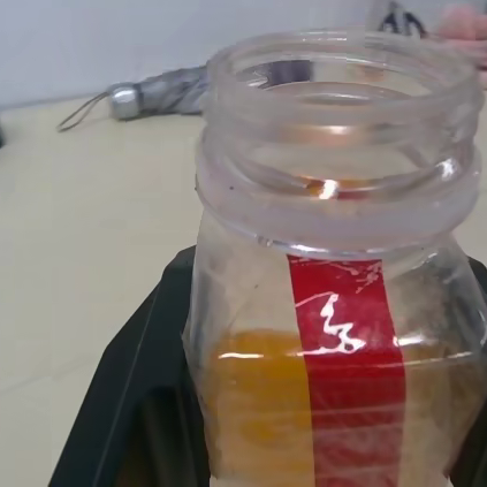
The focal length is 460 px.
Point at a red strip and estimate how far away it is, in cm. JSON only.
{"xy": [354, 359], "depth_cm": 5.8}
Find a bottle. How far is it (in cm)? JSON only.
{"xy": [333, 348], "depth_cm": 5.9}
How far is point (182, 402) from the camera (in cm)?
6.0
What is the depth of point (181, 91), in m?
0.470
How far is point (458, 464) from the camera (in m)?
0.066
